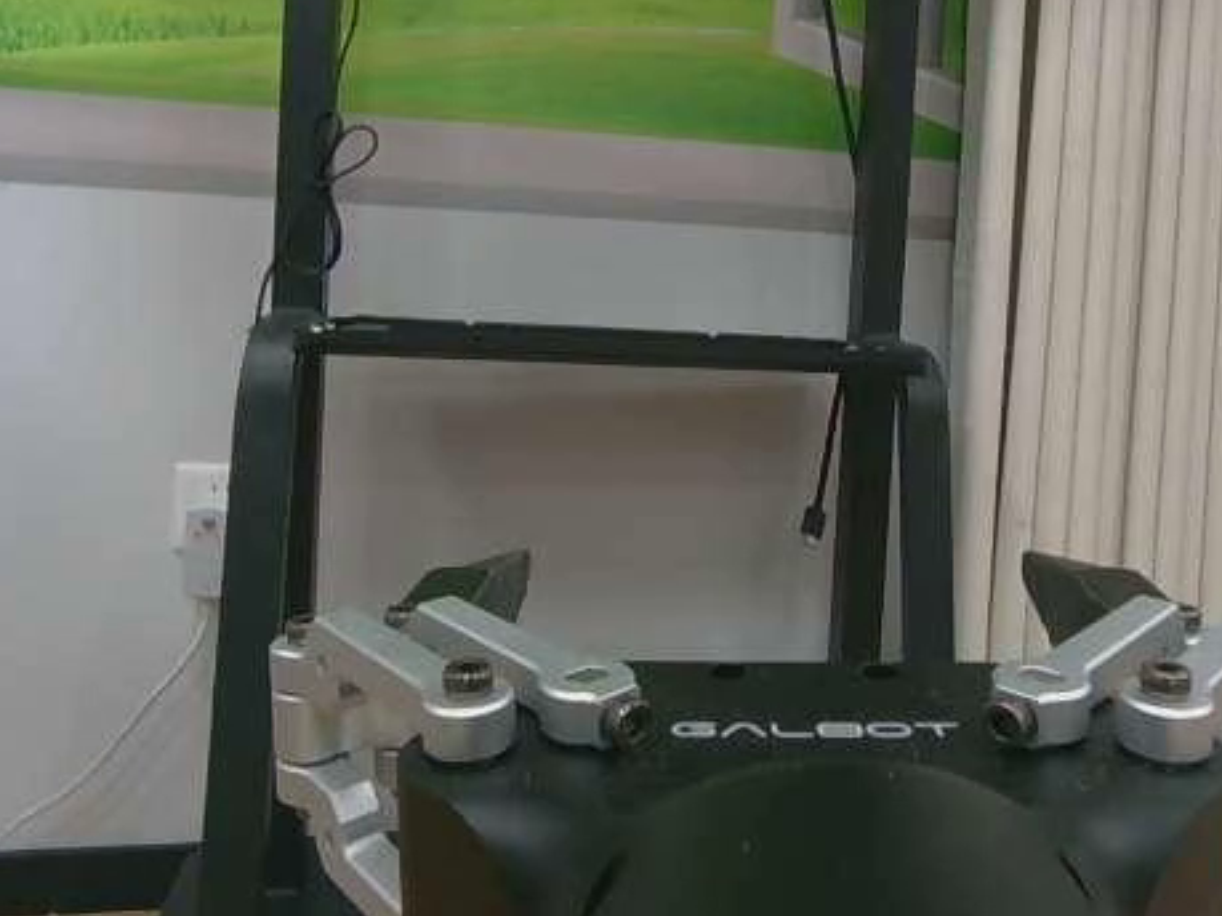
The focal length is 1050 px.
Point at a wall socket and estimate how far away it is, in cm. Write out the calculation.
Location: (198, 483)
Edges: (193, 597), (203, 465)
Size in pixels = √((203 - 193)² + (597 - 465)²) = 132 px
True size ≈ 12.3 cm
Distance from the camera = focal length × true size / size in pixels = 1050 × 12.3 / 132 = 97.8 cm
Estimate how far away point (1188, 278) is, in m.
1.006
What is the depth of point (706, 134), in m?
1.056
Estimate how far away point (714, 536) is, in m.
1.082
